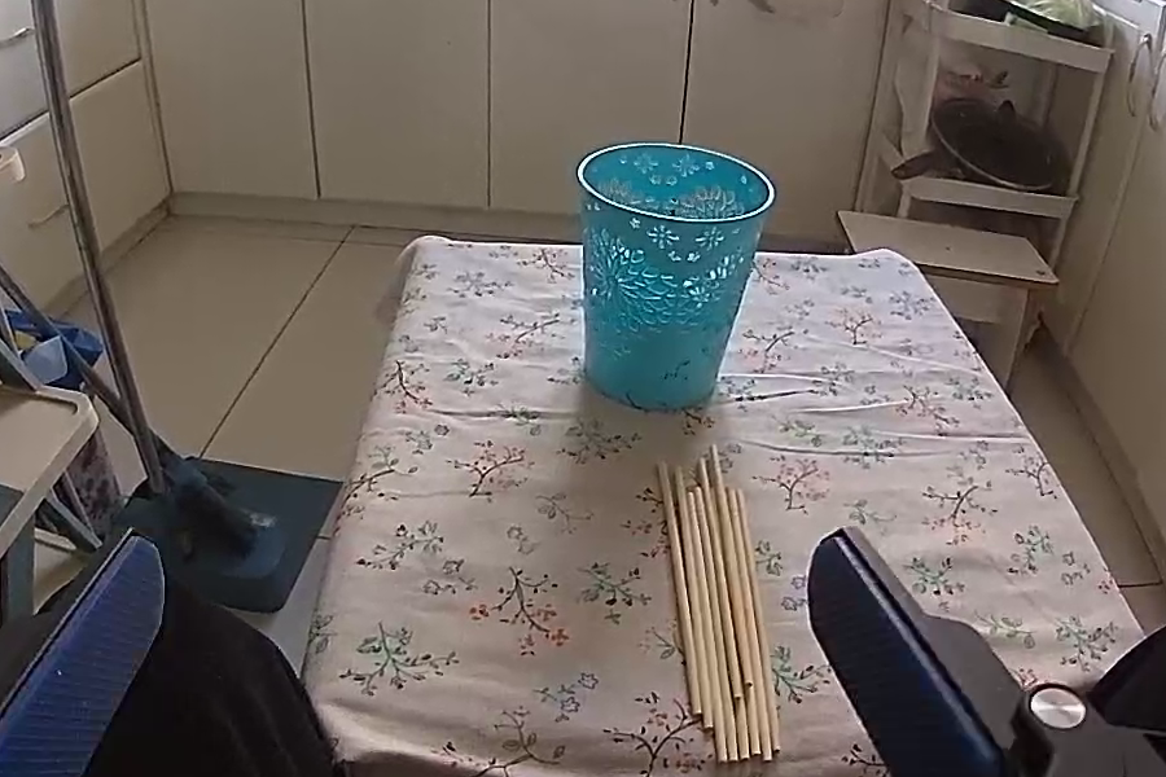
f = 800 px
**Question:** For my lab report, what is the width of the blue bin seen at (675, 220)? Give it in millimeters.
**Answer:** approx. 111 mm

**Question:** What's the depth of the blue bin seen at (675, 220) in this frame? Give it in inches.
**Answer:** approx. 18.6 in

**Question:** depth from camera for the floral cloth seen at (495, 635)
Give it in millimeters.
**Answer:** approx. 401 mm

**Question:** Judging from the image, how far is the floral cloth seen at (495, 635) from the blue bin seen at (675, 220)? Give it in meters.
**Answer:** approx. 0.263 m

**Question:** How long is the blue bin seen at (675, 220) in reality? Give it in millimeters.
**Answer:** approx. 197 mm

